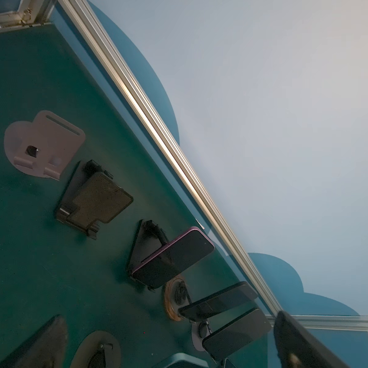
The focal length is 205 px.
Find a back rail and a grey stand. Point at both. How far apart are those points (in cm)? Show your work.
Back rail: at (167, 140), depth ~ 44.7 cm
Grey stand: at (42, 143), depth ~ 26.0 cm
Gap in the image plane ~ 16.4 cm
Depth gap = 44.7 - 26.0 = 18.7 cm
Distance = sqrt(gap in the image plane**2 + depth gap**2) = sqrt(16.4**2 + 18.7**2) = 24.9 cm
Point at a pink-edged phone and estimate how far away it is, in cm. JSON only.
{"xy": [173, 255], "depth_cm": 35.5}
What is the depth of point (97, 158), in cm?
40.2
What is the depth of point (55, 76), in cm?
37.3
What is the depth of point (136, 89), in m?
0.397
